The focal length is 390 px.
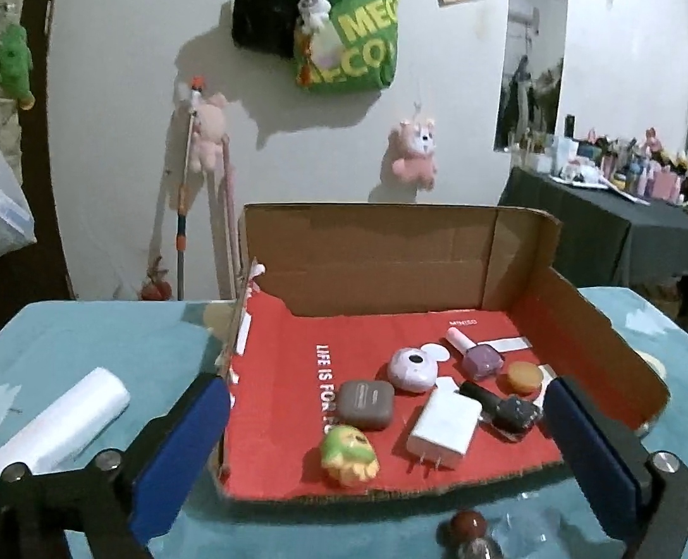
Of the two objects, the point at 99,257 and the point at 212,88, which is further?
the point at 99,257

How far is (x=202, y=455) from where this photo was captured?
9.2 cm

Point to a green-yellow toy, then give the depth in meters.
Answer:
[350,455], 0.246 meters

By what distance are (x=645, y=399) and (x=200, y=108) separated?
1298 millimetres

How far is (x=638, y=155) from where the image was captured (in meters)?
1.285

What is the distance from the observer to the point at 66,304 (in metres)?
0.454

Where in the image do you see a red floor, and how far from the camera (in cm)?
[274, 433], 28.8 cm

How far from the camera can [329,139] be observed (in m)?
1.294

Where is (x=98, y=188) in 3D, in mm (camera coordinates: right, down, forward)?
(-936, -328, 1239)

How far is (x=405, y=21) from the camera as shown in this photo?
1127mm

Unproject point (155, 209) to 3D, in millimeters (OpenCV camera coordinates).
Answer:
(-702, -250, 1314)

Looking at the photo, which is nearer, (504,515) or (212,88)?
(504,515)

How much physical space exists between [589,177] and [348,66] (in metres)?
0.935

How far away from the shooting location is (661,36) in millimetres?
1178

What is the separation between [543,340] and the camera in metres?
0.409

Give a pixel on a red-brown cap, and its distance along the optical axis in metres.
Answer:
[468,525], 0.205 metres

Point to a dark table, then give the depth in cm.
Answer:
(609, 237), 90.9 cm

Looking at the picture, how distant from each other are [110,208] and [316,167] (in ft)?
2.646

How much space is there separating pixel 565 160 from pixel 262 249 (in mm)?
1344

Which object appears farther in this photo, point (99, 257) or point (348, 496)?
point (99, 257)

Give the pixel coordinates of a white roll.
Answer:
(62, 420)

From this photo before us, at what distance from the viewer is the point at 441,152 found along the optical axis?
1.368m

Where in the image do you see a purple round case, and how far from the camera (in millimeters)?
(410,370), 337 millimeters
